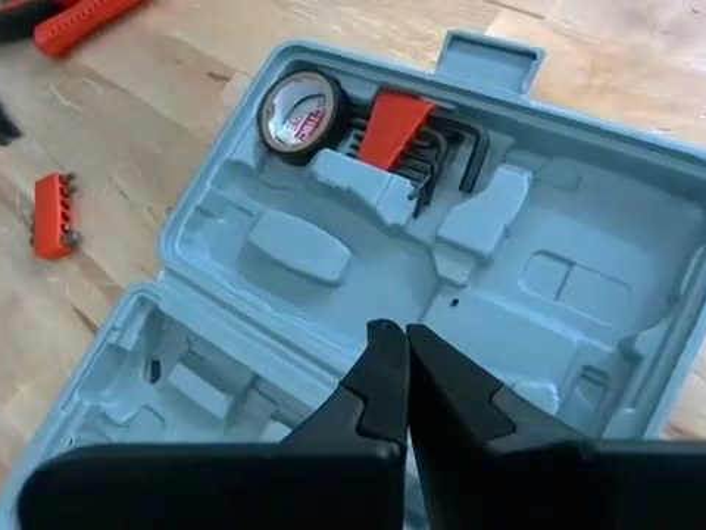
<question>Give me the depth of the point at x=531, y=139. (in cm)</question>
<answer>19</answer>
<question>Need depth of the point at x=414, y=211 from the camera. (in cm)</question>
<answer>20</answer>
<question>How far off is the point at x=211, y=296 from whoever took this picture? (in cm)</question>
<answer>20</answer>
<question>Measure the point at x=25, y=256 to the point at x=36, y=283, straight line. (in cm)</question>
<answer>2</answer>
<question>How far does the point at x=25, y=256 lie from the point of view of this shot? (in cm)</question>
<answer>28</answer>
